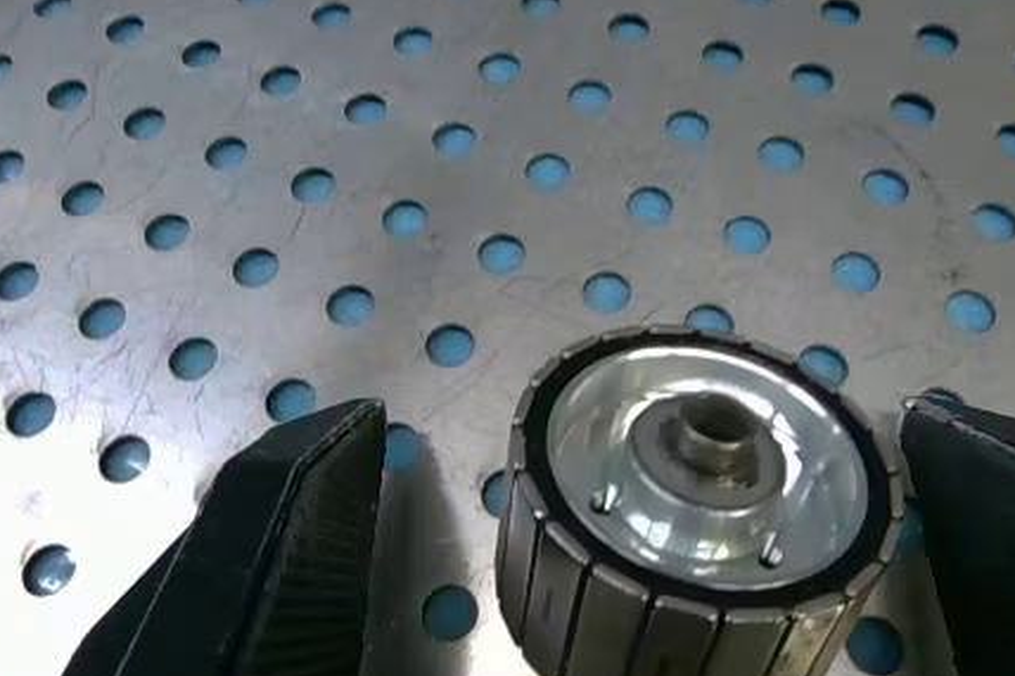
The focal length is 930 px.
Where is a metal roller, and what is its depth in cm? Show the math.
Pixel: (700, 525)
Edge pixels: (511, 446), (855, 618)
Apparent span = sqrt((855 - 511)^2 + (618 - 446)^2) = 385 px
Real span: about 3.5 cm
Distance = focal length * real span / apparent span = 930 * 3.5 / 385 = 8.5 cm
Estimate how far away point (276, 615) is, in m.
0.069
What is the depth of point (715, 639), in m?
0.081
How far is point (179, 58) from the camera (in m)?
0.150
